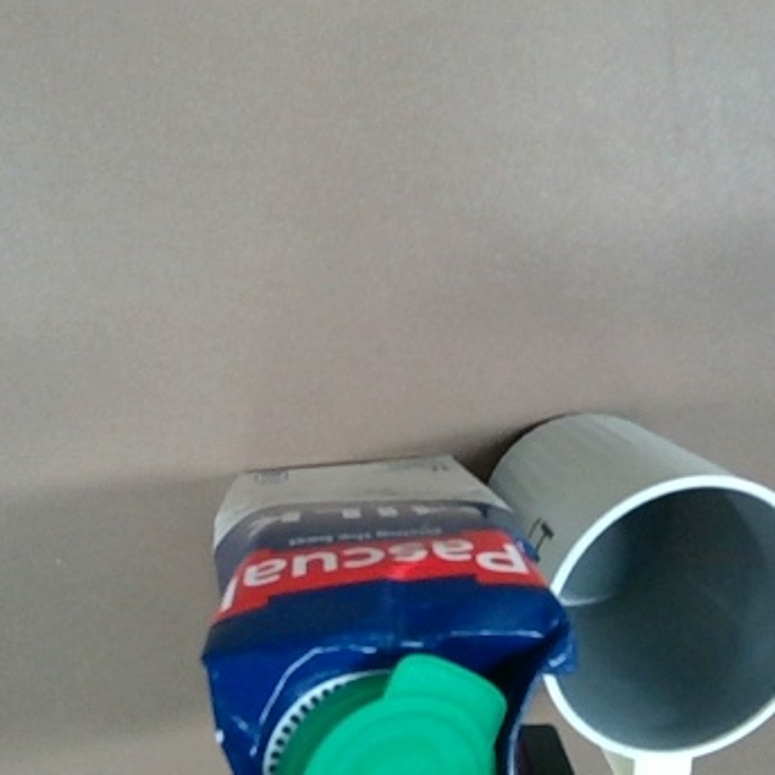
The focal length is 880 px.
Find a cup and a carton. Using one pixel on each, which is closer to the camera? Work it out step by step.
Cup: pixel (686, 611), depth: about 29.0 cm
Carton: pixel (379, 625), depth: about 12.1 cm
Depths: 12.1 < 29.0
Closer to the camera: carton
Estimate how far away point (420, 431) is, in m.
0.300
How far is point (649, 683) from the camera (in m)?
0.271
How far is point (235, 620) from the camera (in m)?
0.122
